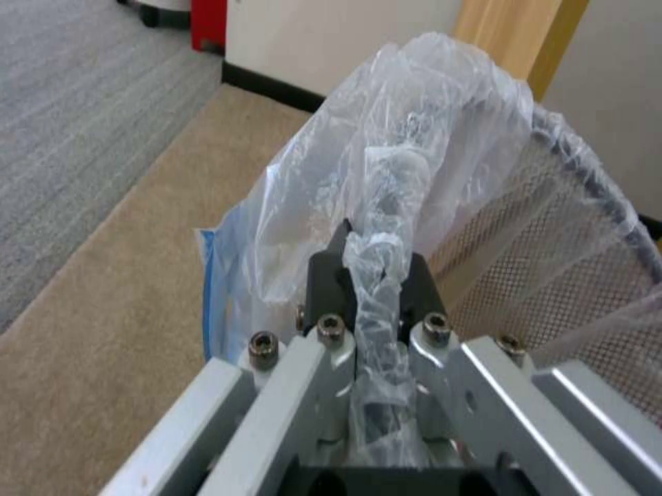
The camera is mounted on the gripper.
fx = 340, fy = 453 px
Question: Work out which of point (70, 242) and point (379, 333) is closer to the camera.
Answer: Point (379, 333)

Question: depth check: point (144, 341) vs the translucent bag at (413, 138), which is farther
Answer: Point (144, 341)

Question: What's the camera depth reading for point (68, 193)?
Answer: ~592 mm

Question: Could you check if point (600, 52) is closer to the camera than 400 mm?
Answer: No

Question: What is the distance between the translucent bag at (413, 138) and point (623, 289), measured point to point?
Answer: ~159 mm

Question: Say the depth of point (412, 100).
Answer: ~128 mm

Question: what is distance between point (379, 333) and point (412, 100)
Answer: ~70 mm

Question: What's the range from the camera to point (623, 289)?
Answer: ~189 mm

